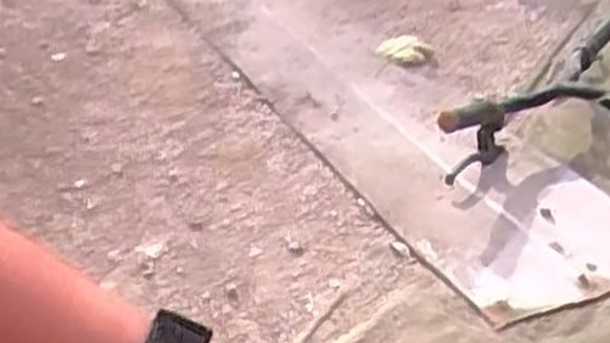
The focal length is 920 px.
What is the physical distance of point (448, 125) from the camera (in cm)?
112.0

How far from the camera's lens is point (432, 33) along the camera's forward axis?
4.664 feet

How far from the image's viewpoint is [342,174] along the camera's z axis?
47.11 inches

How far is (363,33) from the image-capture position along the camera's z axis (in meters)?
1.420

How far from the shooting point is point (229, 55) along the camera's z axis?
53.04 inches

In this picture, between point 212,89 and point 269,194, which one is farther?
point 212,89

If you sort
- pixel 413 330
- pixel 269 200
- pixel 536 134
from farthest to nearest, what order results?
pixel 536 134, pixel 269 200, pixel 413 330

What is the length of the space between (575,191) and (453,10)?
0.428 metres

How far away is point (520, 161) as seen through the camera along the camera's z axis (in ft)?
3.969

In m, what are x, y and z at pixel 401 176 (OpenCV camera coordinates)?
(0.122, 0.007, 1.192)

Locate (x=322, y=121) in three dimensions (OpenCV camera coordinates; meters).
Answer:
(0.022, -0.068, 1.256)

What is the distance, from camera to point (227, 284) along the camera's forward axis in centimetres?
106.6

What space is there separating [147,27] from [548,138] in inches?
23.92

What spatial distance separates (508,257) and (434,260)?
8.4 cm

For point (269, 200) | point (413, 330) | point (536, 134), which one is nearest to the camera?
point (413, 330)

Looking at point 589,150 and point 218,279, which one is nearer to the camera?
point 218,279

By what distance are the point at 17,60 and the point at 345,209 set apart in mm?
623

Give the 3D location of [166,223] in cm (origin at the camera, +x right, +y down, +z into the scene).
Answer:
(-17.2, 6.4, 113.4)

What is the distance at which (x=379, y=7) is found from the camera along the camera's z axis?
144.8 centimetres

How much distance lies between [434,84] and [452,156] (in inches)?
6.37

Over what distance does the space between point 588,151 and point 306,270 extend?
16.70 inches

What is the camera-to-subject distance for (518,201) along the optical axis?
1.153 metres

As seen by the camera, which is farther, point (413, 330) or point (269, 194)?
point (269, 194)
